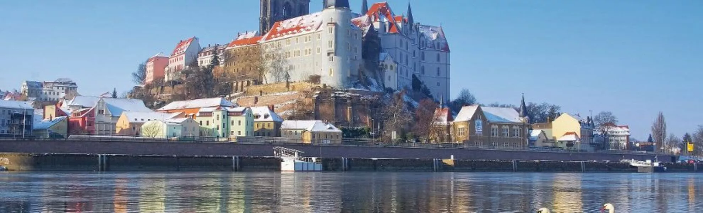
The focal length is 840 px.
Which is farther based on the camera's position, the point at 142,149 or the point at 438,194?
the point at 142,149

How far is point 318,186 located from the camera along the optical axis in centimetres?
4284

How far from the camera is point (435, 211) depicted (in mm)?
27375

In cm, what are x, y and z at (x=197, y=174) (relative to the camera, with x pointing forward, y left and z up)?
(6172, 1135, -500)

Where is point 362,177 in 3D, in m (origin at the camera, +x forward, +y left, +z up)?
(58.91, -0.76, -4.97)

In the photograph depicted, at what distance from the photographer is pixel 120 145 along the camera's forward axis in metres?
72.6

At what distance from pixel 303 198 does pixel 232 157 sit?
4267 centimetres

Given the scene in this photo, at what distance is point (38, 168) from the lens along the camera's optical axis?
65688 millimetres

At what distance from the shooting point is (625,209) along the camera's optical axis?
3020 cm

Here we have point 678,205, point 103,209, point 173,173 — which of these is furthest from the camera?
point 173,173

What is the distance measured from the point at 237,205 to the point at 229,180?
806 inches

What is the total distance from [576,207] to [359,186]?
50.3 ft

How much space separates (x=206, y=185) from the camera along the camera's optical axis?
43094 mm

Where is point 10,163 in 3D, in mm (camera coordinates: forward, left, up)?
(65438, 26563, -4471)

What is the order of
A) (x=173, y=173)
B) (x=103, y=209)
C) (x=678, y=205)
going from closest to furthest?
1. (x=103, y=209)
2. (x=678, y=205)
3. (x=173, y=173)

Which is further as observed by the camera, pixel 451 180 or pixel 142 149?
pixel 142 149

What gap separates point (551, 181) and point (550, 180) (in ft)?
5.23

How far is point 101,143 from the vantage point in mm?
71562

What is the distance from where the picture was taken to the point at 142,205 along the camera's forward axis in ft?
92.5

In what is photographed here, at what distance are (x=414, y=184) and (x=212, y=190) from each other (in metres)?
14.0

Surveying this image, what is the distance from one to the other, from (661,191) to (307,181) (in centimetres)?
1965

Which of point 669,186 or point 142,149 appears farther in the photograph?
point 142,149

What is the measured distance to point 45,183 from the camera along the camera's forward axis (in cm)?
4238
